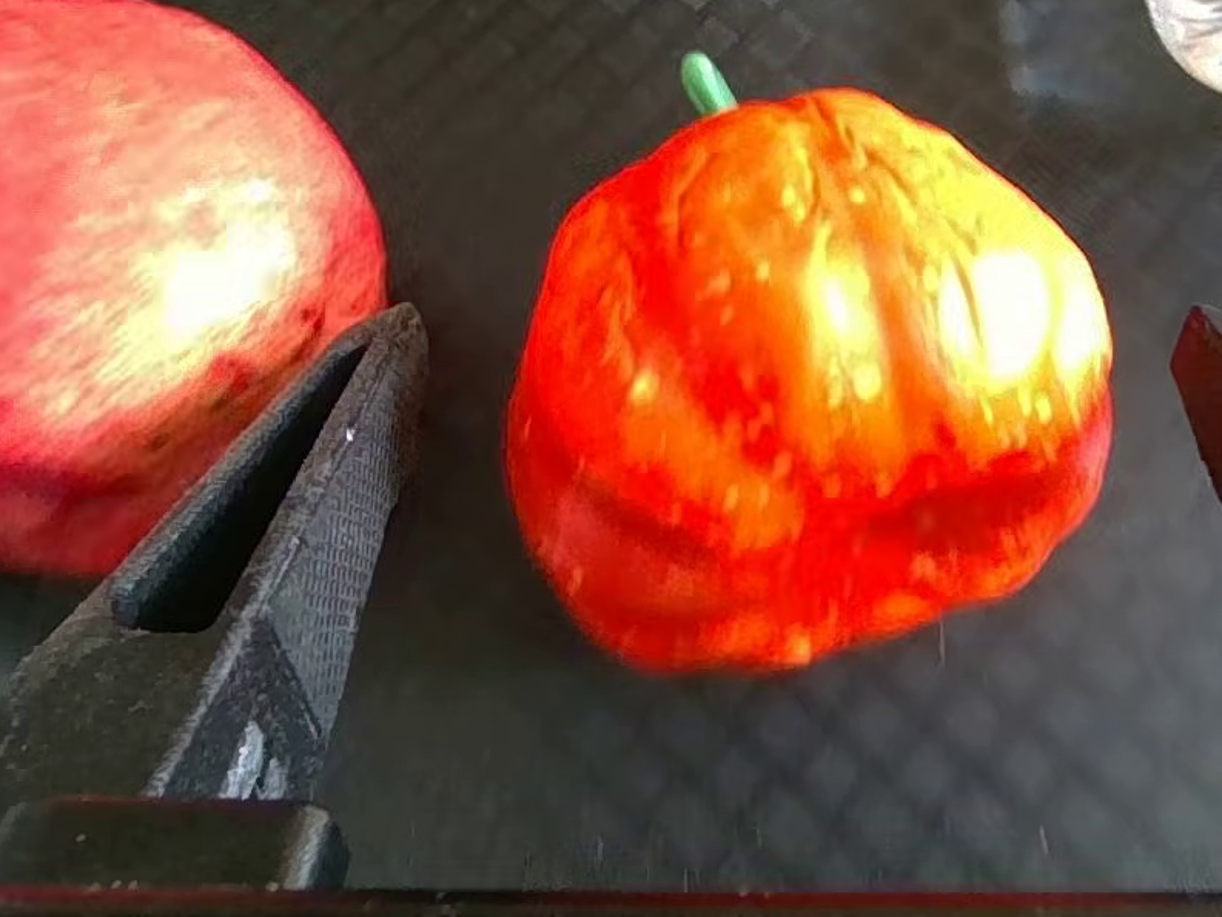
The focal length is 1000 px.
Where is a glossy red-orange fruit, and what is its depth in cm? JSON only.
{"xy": [812, 403], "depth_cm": 9.9}
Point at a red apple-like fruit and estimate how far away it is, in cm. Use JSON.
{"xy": [59, 241], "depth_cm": 11.2}
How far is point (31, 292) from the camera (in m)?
0.110
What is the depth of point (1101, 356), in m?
0.112
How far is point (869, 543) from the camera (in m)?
0.114
